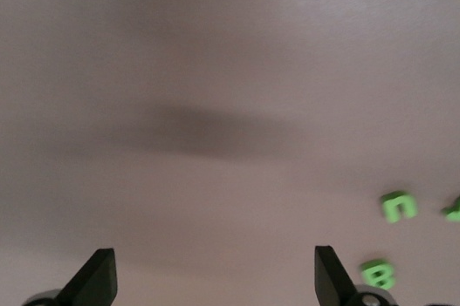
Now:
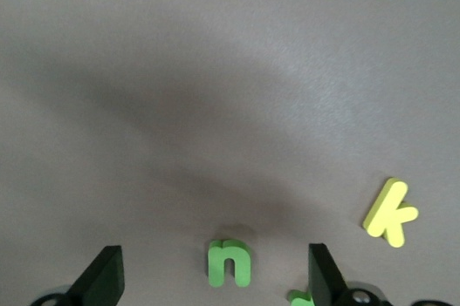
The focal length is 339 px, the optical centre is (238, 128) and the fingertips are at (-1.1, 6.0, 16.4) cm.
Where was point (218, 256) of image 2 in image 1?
[392, 204]
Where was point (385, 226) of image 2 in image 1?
out of view
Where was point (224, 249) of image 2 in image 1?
[395, 199]
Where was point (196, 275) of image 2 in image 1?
[377, 218]
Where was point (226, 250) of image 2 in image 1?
[396, 199]
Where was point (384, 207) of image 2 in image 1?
out of view
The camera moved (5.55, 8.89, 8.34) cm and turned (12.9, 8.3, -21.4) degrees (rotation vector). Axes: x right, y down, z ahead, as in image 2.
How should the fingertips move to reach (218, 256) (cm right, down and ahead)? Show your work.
Same point in image 1: (392, 204)
Lens distortion: small
Corrected for the turn = (392, 204) rotated by (-12.9, -8.3, 21.4) degrees = (295, 329)
Disparity in x = 295 − 218 = 77 px
Pixels from centre = 295 − 238 = 57 px
Depth = (focal length × move right − pixels from centre × move ahead) / disparity = (339 × 5.55 − 57 × 8.34) / 77 = (1881.45 − 475.38) / 77 = 1406.07 / 77 = 18.3 cm
Right of the camera = (x − centre x) × depth / focal length = (218 − 238) × 18.3 / 339 = -1.1 cm
Down from the camera = (y − centre y) × depth / focal length = (256 − 128) × 18.3 / 339 = 6.9 cm
Offset = (right, down, depth) − fingertips = (-1.1, 6.9, 18.3) − (-1.1, 6.0, 16.4) = (0.0, 0.9, 1.9) cm
Is that point where the fingertips would close? no
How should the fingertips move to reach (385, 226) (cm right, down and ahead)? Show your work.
Same point in image 1: out of view, so can't triangulate
Depth ≈ 17.9 cm
Right of the camera = (x − centre x) × depth / focal length = (385 − 238) × 17.9 / 339 = 7.8 cm
Down from the camera = (y − centre y) × depth / focal length = (226 − 128) × 17.9 / 339 = 5.2 cm
Offset = (right, down, depth) − fingertips = (7.8, 5.2, 17.9) − (-1.1, 6.0, 16.4) = (8.9, -0.8, 1.5) cm
Is that point where the fingertips would close? no
